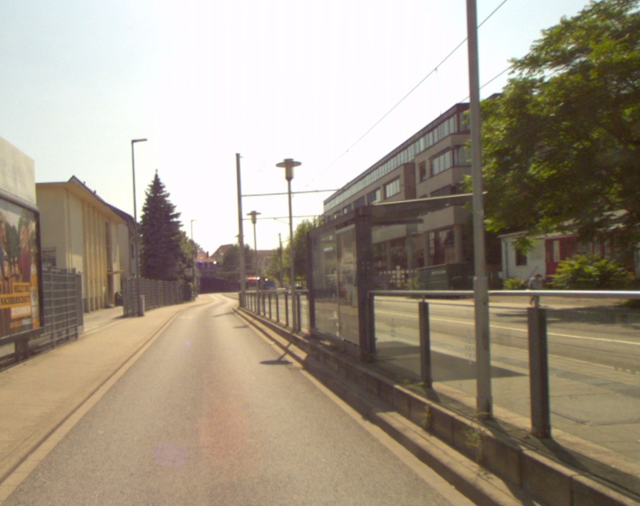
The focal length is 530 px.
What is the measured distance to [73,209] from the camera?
28.6 meters

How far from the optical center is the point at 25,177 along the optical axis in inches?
404

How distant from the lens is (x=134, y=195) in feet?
86.6

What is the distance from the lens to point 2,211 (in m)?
8.89

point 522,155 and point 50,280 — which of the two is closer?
point 50,280

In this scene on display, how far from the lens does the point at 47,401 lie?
270 inches

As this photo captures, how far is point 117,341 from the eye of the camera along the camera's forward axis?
14.9 meters

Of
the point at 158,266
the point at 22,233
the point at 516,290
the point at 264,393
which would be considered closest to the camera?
the point at 264,393

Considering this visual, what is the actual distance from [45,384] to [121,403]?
2023 mm

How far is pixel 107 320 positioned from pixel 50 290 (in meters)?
13.8

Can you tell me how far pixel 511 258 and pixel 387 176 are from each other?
30779 millimetres

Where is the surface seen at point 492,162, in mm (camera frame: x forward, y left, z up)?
(27242, -7320, 4010)

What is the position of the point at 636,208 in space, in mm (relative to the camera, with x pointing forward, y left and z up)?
(21494, -10316, 1399)

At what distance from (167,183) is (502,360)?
49305 mm

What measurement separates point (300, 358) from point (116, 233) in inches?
1419

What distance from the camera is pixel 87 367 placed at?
10126 millimetres

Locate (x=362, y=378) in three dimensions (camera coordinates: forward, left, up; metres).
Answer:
(7.49, -0.49, -1.71)

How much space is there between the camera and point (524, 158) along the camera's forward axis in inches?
1025

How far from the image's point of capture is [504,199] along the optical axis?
23153 mm

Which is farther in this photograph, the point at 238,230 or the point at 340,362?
the point at 238,230

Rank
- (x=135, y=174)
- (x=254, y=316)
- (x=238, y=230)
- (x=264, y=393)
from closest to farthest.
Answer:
(x=264, y=393)
(x=254, y=316)
(x=135, y=174)
(x=238, y=230)

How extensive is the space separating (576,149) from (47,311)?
2239 cm

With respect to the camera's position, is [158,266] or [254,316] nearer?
[254,316]
